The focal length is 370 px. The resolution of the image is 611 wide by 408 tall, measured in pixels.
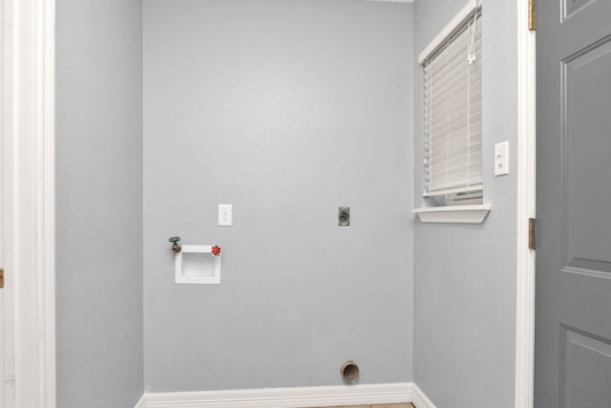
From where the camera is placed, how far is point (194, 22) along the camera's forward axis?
2189 mm

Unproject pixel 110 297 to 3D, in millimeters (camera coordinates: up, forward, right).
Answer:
(-435, 1659, -902)

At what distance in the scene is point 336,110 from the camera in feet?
7.36

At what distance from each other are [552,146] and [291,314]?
1572mm

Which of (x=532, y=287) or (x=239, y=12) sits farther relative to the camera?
(x=239, y=12)

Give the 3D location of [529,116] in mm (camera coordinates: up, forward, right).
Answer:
(301, 1296, 780)

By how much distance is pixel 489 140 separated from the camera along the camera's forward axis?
1500 mm

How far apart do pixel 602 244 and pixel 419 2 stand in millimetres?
1782

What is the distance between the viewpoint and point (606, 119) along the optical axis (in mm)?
1021

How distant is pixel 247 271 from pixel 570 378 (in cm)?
158

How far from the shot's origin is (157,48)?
2.16 m

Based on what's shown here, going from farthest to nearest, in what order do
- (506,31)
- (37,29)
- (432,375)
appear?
1. (432,375)
2. (506,31)
3. (37,29)

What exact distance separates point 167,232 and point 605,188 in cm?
199

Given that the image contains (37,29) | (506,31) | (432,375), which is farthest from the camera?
(432,375)

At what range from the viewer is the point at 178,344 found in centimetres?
211

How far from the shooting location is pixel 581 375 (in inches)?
42.5

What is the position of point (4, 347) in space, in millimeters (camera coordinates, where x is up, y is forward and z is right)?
(-462, 1146, -970)

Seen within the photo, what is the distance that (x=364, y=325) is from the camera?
2.22 m

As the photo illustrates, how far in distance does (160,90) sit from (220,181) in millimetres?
629

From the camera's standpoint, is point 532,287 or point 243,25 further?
point 243,25

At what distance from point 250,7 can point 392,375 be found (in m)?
2.39

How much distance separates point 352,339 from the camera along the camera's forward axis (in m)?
2.21

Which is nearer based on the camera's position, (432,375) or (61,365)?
(61,365)
